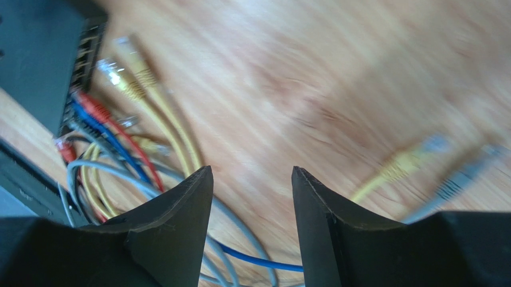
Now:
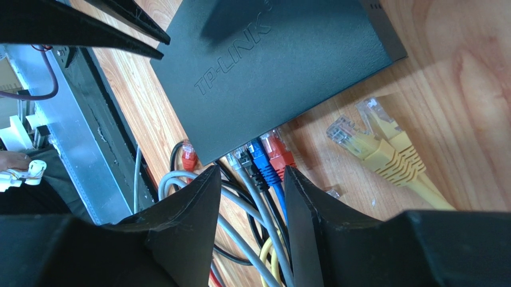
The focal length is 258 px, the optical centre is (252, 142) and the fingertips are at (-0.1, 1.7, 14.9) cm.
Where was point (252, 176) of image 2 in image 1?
[86, 127]
